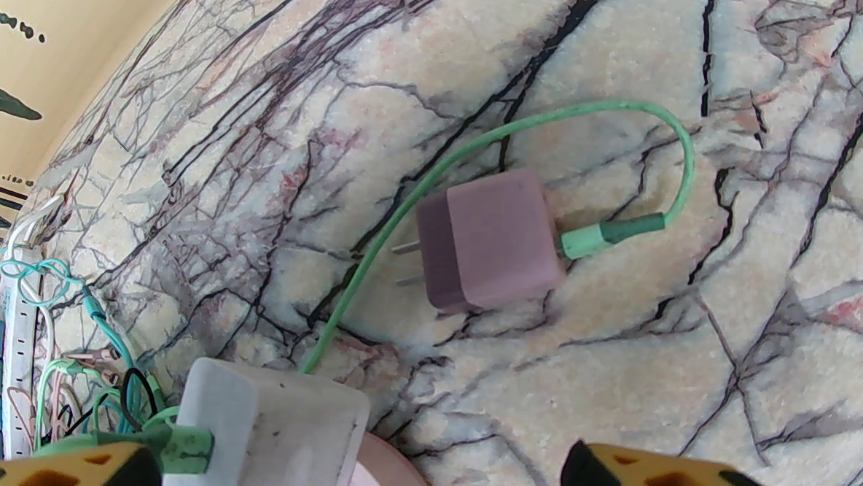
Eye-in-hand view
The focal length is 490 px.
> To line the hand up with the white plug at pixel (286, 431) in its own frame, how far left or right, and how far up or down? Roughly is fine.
The in-plane displacement from the gripper axis to the white plug at pixel (286, 431) amounts to 2 centimeters left and 3 centimeters down.
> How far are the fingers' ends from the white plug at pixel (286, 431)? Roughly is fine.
Around 5 centimeters to the white plug at pixel (286, 431).
